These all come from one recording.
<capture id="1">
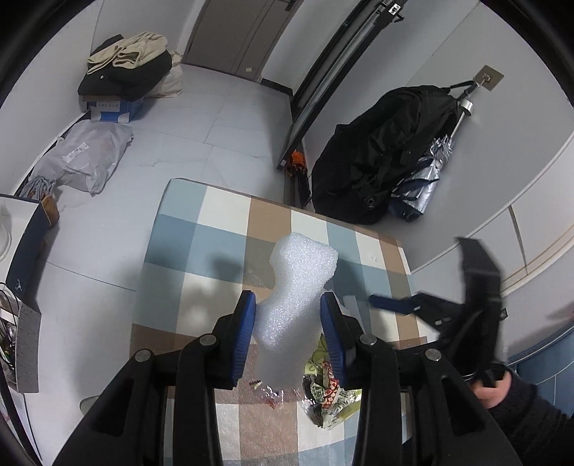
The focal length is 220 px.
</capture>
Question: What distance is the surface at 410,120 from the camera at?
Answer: about 13.2 in

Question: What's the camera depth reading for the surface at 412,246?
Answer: about 17.7 in

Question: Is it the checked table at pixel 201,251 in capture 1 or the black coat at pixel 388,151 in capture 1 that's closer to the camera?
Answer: the checked table

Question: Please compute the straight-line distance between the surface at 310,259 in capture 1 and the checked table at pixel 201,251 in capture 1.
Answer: about 5.9 in

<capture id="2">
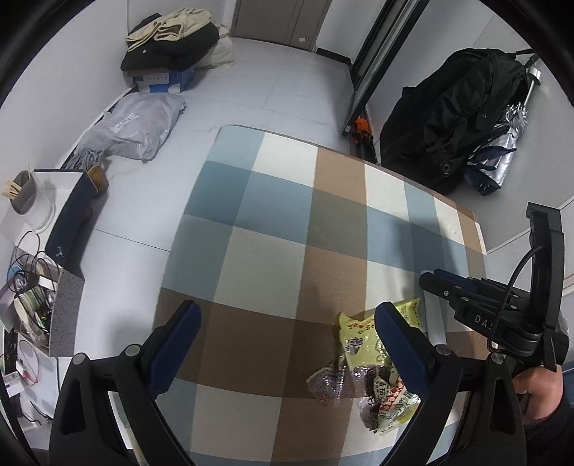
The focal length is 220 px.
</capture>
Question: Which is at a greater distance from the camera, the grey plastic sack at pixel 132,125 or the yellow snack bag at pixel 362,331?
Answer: the grey plastic sack

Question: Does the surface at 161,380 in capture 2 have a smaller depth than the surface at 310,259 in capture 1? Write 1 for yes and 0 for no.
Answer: 1

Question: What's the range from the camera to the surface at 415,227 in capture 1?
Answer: about 17.8 in

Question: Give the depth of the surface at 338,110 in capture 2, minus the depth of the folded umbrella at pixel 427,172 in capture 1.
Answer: 27.4 in

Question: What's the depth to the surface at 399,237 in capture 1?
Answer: about 19.3 in

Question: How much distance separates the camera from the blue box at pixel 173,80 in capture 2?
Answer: about 30.1 in

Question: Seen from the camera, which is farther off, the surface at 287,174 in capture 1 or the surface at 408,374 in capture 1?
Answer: the surface at 287,174 in capture 1

